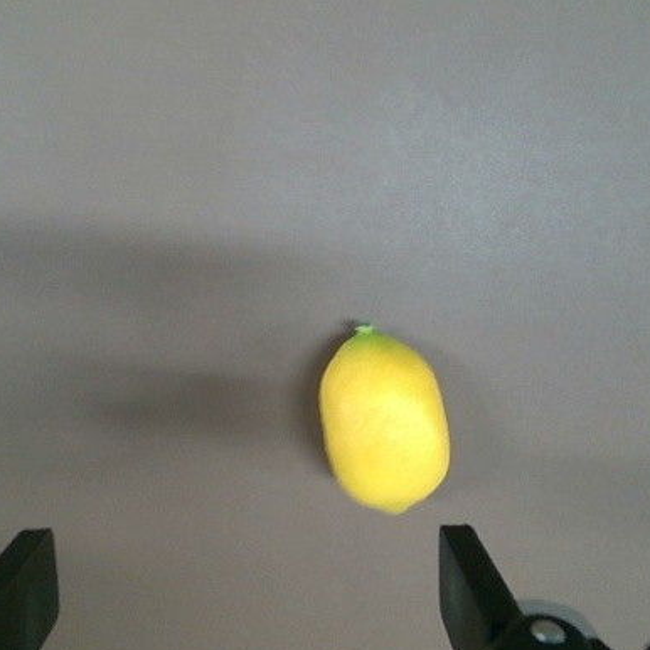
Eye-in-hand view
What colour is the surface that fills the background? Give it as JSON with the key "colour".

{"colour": "grey"}

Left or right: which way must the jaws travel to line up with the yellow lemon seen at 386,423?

right

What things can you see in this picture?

A lemon on a plain grey surface, with two dark gripper fingers at the bottom edge.

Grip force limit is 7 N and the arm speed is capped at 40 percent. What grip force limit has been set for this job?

7 N

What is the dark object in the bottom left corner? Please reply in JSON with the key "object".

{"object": "gripper finger"}

